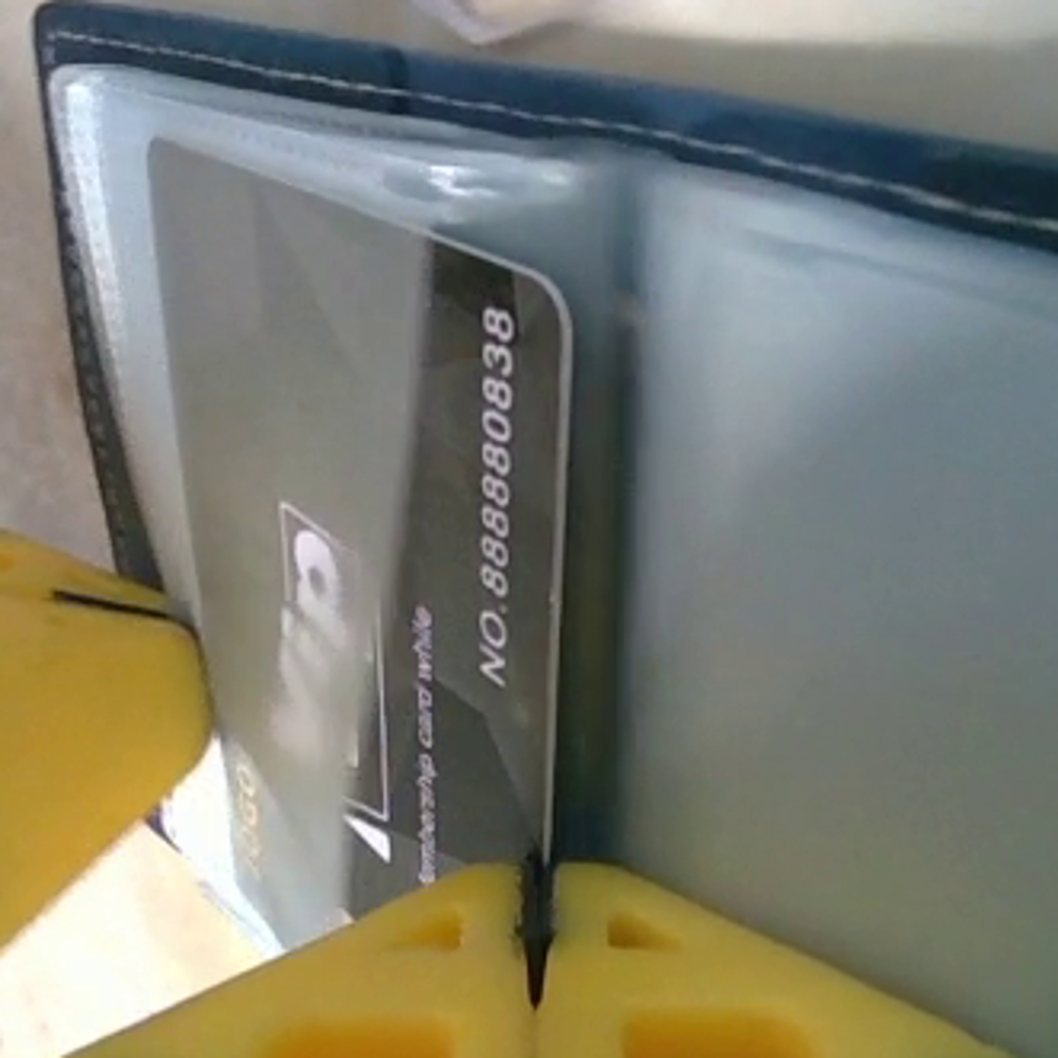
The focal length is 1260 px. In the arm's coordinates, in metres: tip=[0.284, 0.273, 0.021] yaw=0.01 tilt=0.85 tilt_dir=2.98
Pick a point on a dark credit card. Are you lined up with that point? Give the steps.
Dark credit card: pixel (471, 544)
Spot straight below the gripper: (643, 875)
Offset right in the image ≈ -0.008 m
Offset up in the image ≈ 0.029 m
Image right, in the arm's axes = (cos(yaw), sin(yaw)) = (cos(0.01), sin(0.01)) = (1.000, 0.010)
Image up, in the arm's axes = (-sin(yaw), cos(yaw)) = (-0.010, 1.000)
Move = offset right * image right + offset up * image up = -0.008 * (1.000, 0.010) + 0.029 * (-0.010, 1.000) = (-0.008, 0.029) m
New position = tip + move = (0.284, 0.273) + (-0.008, 0.029) = (0.276, 0.302) m
Distance to move = sqrt((-0.008)^2 + 0.029^2) = 0.030 m
Lined up (within 0.02 m)? 0.030 >= 0.02, so no
